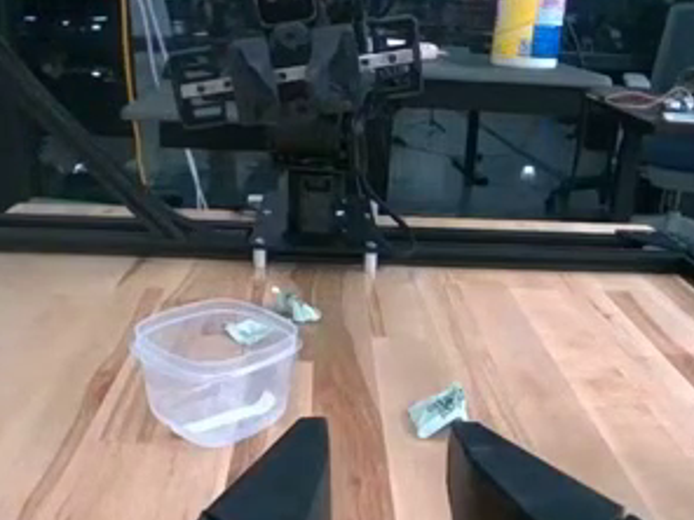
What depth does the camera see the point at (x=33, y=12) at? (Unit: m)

3.108 meters

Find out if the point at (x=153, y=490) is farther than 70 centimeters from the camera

No

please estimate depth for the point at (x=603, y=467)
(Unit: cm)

42.8 centimeters

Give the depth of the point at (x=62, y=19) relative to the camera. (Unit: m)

3.127 meters

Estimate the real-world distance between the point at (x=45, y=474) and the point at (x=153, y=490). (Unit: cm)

6.0 centimeters

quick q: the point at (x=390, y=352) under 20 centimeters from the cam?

No

